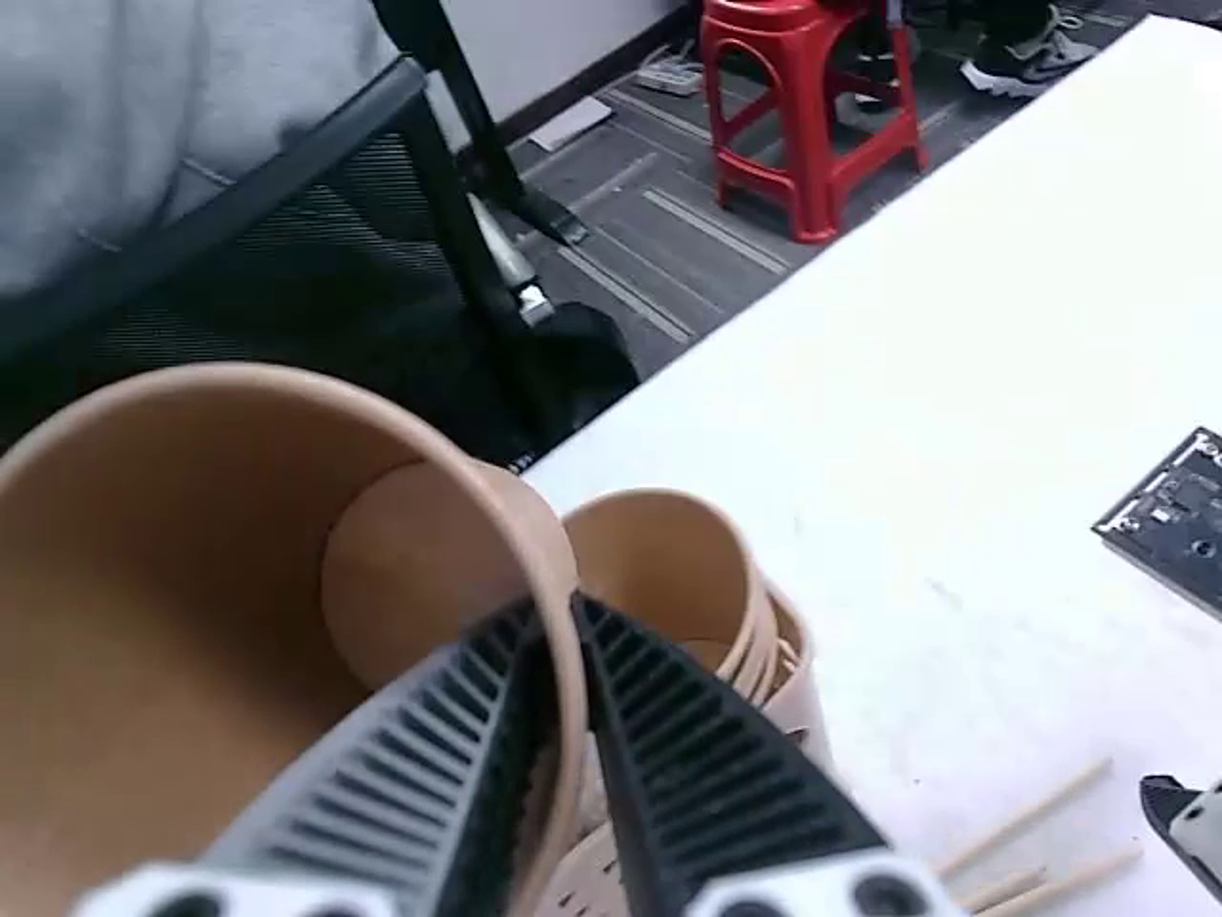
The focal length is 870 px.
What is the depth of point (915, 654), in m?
0.37
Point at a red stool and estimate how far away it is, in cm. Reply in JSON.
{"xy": [791, 37], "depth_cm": 128.1}
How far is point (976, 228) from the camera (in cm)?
49.2
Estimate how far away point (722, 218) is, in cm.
160.7
